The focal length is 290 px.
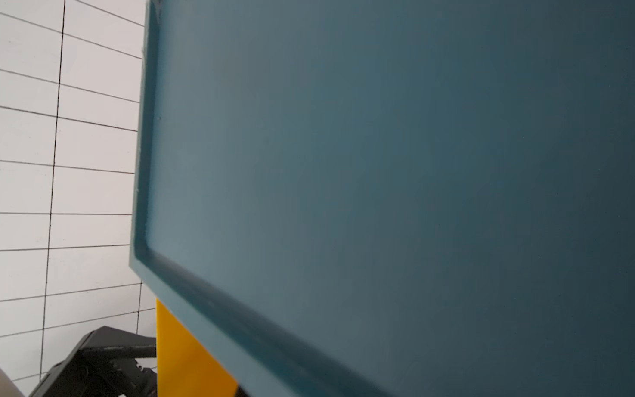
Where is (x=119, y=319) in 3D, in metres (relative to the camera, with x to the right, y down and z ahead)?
(-0.413, 0.236, 0.548)

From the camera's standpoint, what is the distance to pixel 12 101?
400 millimetres

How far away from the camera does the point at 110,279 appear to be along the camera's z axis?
0.53 meters

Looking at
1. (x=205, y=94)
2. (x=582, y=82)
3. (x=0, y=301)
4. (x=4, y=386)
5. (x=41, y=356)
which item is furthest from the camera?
(x=41, y=356)

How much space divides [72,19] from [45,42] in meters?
0.06

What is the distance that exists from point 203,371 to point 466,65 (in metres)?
0.17

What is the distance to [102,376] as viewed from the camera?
7.21 inches

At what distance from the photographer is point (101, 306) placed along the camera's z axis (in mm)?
522

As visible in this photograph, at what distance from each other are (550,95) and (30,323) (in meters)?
0.71

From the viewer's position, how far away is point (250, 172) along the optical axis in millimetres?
57

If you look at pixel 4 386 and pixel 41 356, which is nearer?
pixel 4 386

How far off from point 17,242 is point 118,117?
0.27 metres

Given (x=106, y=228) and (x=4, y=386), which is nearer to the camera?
(x=4, y=386)

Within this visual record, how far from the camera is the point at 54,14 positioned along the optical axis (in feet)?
1.40

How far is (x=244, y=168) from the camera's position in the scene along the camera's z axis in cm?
5.8

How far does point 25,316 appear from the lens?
1.435ft

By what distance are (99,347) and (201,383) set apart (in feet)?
0.29

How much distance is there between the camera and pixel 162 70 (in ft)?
0.34

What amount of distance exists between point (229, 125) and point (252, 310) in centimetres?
3.8

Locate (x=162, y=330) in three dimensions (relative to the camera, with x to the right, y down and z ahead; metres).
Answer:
(-0.077, 0.061, 0.134)

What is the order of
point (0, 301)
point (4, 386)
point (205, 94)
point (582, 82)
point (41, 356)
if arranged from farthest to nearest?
point (41, 356) > point (0, 301) > point (4, 386) > point (205, 94) > point (582, 82)

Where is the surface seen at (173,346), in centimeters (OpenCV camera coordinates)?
(-7.4, 7.0, 13.8)

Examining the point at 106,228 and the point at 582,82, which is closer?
the point at 582,82
